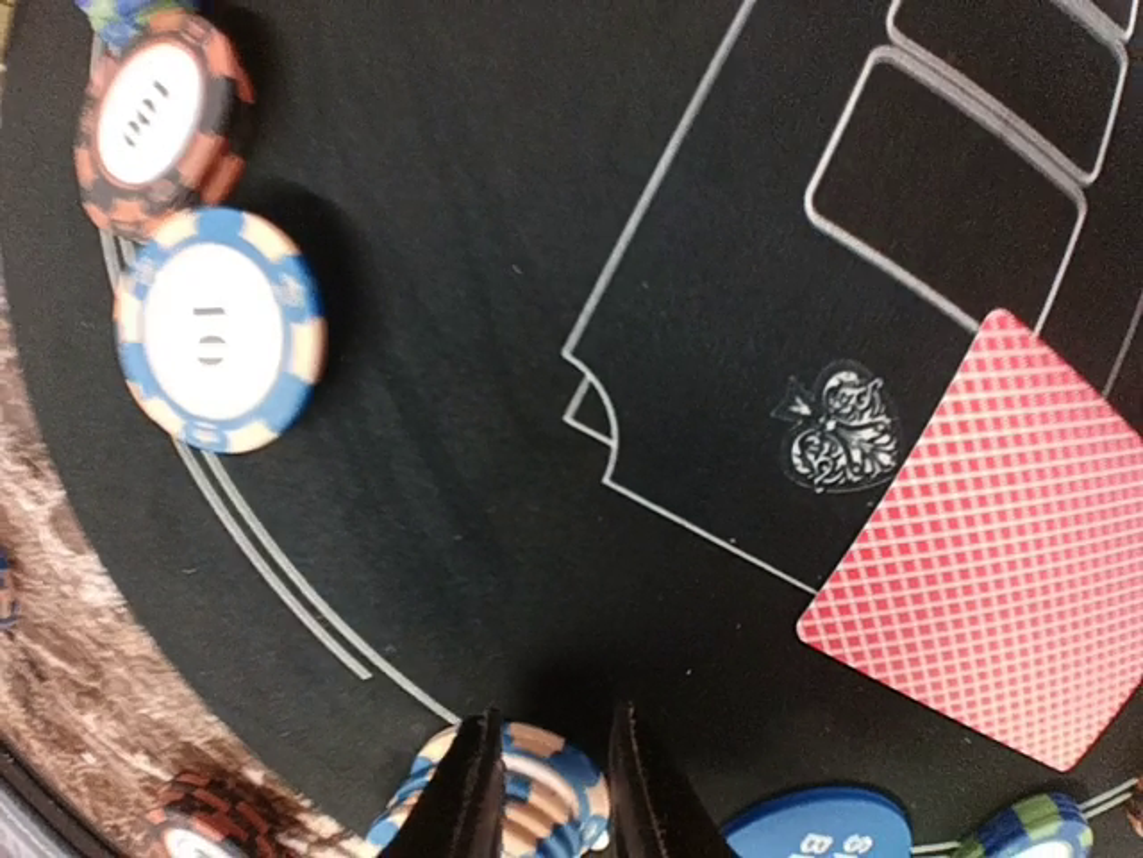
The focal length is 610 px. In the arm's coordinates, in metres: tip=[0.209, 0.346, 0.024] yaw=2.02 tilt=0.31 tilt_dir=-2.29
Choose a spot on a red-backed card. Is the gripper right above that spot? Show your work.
Red-backed card: pixel (986, 594)
Going straight down, the gripper lands at: (563, 712)
Error right in the picture ≈ 0.075 m
Error up in the picture ≈ 0.023 m
Picture right, in the arm's axes = (cos(yaw), sin(yaw)) = (cos(2.02), sin(2.02)) = (-0.434, 0.901)
Picture up, in the arm's axes = (-sin(yaw), cos(yaw)) = (-0.901, -0.434)
Move = error right × picture right + error up × picture up = 0.075 × (-0.434, 0.901) + 0.023 × (-0.901, -0.434) = (-0.053, 0.058) m
Target = tip + move = (0.209, 0.346) + (-0.053, 0.058) = (0.156, 0.404) m
Length of the move = √((-0.053)² + 0.058²) = 0.079 m
Lined up (within 0.02 m)? 0.079 ≥ 0.02, so no
